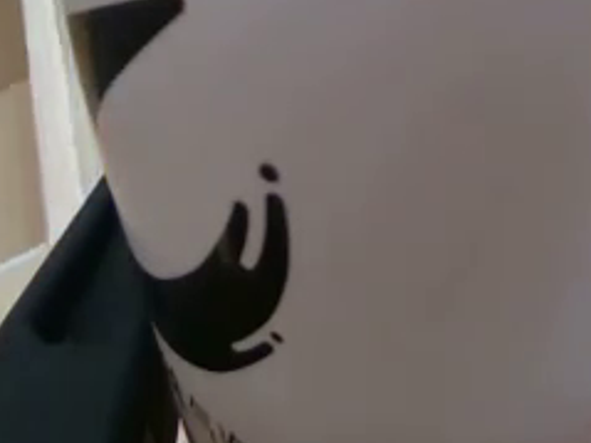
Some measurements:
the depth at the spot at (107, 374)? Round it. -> 8 cm.
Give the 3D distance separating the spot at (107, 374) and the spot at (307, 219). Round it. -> 3 cm.
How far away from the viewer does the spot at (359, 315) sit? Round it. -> 7 cm.
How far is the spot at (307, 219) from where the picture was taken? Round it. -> 6 cm.
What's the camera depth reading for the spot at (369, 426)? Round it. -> 7 cm.
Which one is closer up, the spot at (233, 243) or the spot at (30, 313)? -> The spot at (233, 243).
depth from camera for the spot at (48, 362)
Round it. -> 8 cm.
